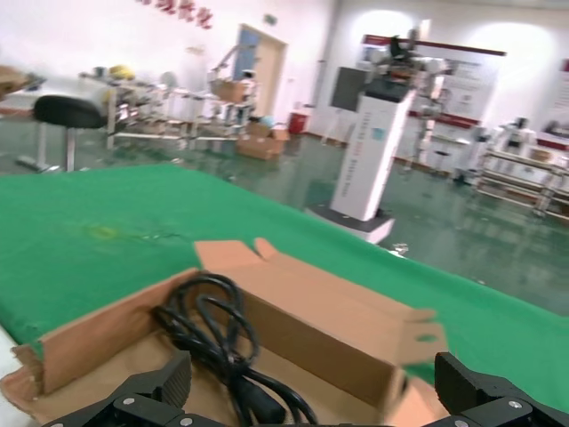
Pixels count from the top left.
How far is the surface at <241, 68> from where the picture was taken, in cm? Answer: 570.1 cm.
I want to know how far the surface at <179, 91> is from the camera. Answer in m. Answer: Approximately 4.476 m.
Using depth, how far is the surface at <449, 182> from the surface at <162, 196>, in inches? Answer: Roughly 235.5 in in a straight line.
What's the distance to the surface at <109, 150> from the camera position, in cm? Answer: Roughly 401.1 cm.
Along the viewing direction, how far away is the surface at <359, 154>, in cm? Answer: It's 237.7 cm away.
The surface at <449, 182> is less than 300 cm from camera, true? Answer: no
